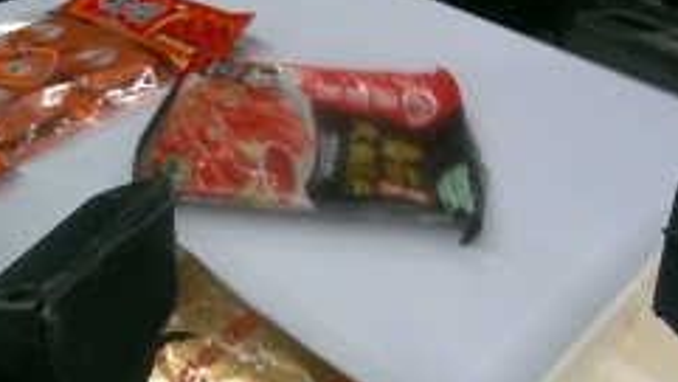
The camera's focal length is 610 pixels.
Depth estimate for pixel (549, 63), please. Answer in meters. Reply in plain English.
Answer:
Roughly 0.518 meters from the viewpoint.
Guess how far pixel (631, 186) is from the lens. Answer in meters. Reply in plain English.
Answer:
Looks like 0.395 meters.
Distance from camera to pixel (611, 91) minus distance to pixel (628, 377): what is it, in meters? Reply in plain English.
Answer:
0.204 meters, approximately.
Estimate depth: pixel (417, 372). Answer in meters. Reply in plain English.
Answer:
About 0.290 meters.
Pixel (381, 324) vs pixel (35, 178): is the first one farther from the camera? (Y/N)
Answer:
N
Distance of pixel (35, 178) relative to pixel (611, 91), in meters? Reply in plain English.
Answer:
I get 0.429 meters.
